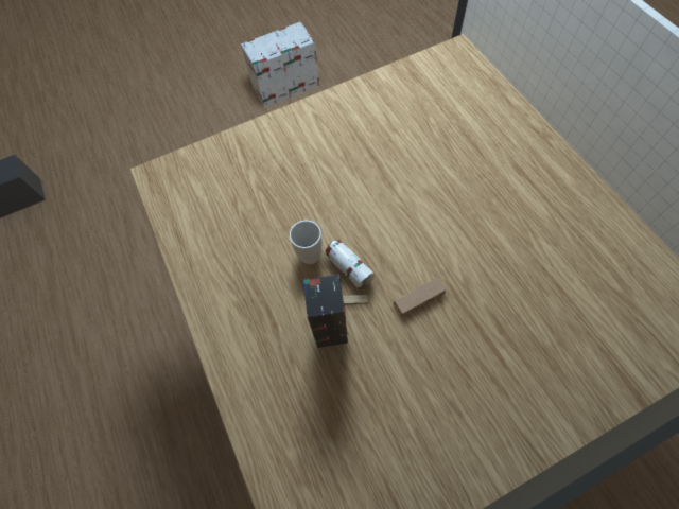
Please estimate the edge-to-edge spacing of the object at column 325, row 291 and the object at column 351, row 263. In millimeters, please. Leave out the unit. 63
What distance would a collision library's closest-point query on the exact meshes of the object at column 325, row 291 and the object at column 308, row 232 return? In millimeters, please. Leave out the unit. 130
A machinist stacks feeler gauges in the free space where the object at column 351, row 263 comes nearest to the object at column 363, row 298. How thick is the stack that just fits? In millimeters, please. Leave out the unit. 15
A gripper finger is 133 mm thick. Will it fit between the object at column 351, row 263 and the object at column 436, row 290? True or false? False
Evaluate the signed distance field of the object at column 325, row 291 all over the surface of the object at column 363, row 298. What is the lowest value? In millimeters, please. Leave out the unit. 16
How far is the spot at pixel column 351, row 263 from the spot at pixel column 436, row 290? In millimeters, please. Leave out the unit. 215
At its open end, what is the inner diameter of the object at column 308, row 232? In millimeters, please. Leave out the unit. 70
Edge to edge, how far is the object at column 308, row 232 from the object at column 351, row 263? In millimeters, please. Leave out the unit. 9
